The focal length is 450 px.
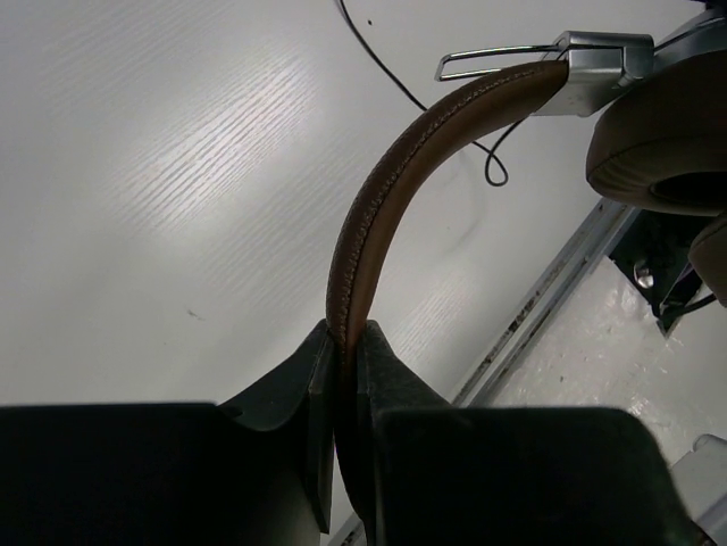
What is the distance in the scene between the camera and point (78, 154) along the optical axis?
0.299 m

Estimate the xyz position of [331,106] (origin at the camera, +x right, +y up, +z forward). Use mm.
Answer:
(-29, 139, 356)

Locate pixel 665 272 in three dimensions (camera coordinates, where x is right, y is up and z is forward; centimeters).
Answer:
(29.3, 0.7, 43.3)

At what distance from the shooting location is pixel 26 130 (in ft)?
0.955

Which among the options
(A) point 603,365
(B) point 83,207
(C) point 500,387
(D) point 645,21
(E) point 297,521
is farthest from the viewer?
(D) point 645,21

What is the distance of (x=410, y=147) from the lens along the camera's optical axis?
0.115m

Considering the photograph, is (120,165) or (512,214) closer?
(120,165)

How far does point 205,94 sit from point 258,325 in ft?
0.576

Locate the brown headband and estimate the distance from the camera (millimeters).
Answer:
(385, 193), 116 millimeters

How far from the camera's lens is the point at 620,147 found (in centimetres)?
12.8

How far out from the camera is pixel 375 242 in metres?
0.118

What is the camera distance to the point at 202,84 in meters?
0.328

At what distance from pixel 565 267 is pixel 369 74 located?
0.244 metres

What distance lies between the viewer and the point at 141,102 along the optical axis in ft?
1.029

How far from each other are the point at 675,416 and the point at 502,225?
0.859 ft

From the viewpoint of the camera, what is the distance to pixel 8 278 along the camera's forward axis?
28.2 cm

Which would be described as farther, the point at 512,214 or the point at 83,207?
the point at 512,214

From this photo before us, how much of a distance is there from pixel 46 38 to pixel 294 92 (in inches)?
6.67
